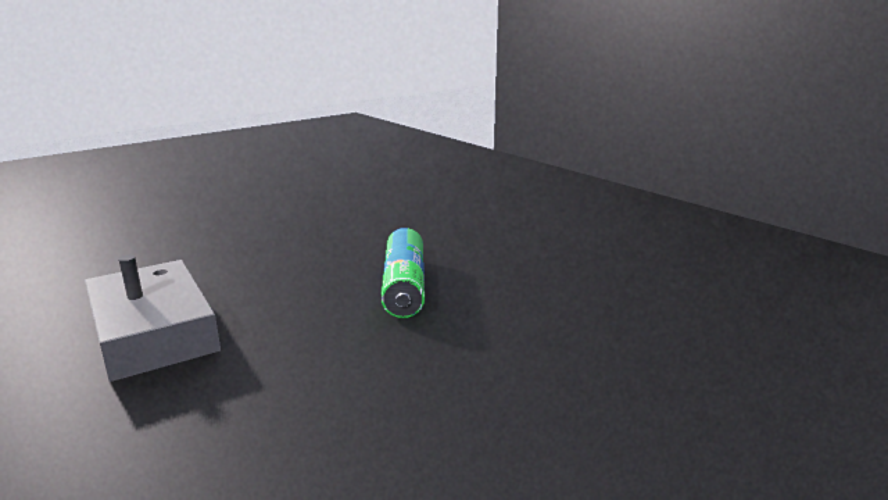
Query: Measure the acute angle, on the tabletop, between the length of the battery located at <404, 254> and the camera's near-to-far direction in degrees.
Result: 2°
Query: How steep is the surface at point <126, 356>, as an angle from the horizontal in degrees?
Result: 90°
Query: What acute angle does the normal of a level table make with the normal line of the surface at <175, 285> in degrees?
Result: 0°
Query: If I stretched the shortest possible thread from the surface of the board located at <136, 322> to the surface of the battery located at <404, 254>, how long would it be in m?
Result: 0.076 m
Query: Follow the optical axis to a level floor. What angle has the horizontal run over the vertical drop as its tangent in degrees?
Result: 67°
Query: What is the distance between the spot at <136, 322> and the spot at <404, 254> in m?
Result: 0.130 m
